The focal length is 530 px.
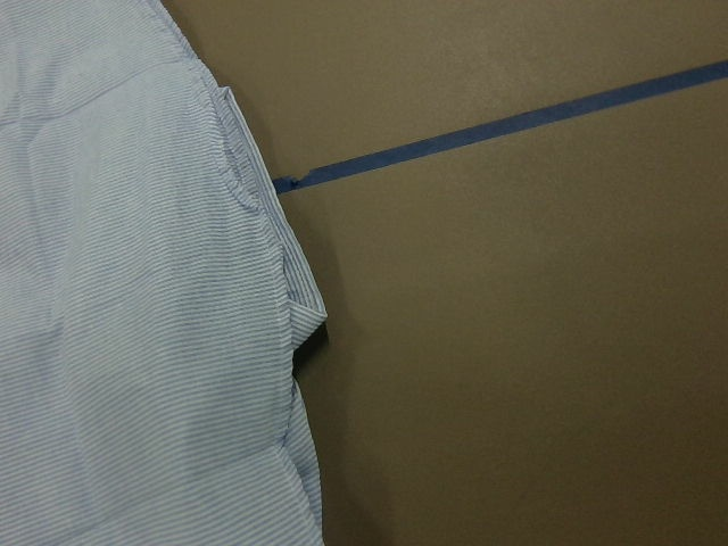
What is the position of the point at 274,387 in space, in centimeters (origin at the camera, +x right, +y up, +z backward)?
(-4.3, -5.5, -25.1)

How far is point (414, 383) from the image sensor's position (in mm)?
261

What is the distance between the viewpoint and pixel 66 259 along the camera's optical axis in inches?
12.02

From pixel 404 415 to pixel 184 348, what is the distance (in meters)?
0.11

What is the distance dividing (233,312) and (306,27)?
0.631 feet

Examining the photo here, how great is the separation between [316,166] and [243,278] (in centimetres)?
8.1

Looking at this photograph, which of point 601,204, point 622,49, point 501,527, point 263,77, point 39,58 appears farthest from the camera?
point 39,58

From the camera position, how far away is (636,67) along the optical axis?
0.942ft

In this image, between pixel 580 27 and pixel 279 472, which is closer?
pixel 279 472

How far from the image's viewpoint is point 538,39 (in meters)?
0.30

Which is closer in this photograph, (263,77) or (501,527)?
(501,527)

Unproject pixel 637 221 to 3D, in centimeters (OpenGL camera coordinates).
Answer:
(13.7, 2.5, -26.4)

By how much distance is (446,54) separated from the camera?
0.31 m

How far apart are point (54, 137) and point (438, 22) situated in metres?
0.26

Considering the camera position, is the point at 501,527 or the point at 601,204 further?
the point at 601,204

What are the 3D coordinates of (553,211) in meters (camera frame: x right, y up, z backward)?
(0.097, 0.031, -0.272)

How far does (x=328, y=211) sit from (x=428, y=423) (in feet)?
0.41

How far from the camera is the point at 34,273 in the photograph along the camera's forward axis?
0.31m

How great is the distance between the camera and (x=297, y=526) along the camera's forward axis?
0.23 m

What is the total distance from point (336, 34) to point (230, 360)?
8.31 inches

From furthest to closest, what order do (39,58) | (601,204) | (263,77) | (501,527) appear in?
(39,58), (263,77), (601,204), (501,527)

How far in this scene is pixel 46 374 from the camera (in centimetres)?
28.9

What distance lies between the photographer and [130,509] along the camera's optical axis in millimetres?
254
